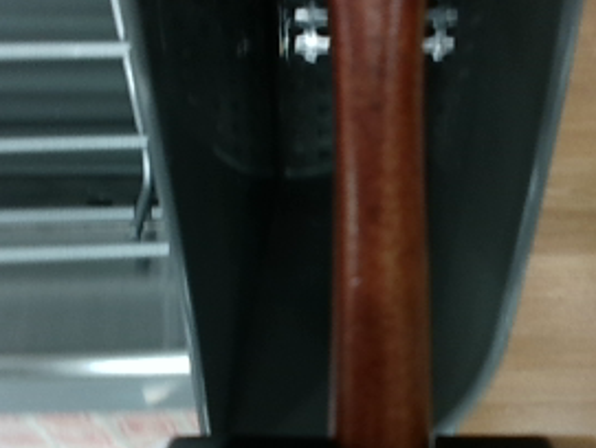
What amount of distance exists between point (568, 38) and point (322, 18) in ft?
0.394

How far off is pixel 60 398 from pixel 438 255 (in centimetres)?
10.6

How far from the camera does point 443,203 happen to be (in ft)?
0.479

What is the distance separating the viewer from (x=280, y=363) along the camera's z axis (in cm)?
16.2

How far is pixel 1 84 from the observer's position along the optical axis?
0.725ft

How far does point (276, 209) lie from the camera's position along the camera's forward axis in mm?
205

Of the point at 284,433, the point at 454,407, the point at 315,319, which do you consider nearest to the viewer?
the point at 454,407

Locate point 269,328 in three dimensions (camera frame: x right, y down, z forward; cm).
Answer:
(-0.7, 2.6, 17.1)

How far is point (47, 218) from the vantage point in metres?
0.214

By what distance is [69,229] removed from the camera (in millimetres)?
211

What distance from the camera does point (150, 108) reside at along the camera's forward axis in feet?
0.299

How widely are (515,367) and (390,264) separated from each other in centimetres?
29.9

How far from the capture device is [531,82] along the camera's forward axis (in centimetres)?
9.1

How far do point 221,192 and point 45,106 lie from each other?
4.69 inches

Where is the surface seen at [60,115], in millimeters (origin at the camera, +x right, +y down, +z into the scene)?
(-79, -36, 227)

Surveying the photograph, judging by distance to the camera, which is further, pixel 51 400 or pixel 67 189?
pixel 67 189

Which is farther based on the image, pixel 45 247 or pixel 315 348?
pixel 45 247

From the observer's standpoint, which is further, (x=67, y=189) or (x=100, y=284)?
(x=67, y=189)

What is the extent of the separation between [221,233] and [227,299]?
1.6cm

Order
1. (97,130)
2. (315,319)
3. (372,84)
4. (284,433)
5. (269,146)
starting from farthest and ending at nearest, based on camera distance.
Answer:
(97,130)
(269,146)
(315,319)
(284,433)
(372,84)

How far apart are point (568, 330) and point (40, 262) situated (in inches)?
10.14

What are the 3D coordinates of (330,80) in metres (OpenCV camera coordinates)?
(0.010, -0.044, 0.202)

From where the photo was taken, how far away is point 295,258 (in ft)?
0.621
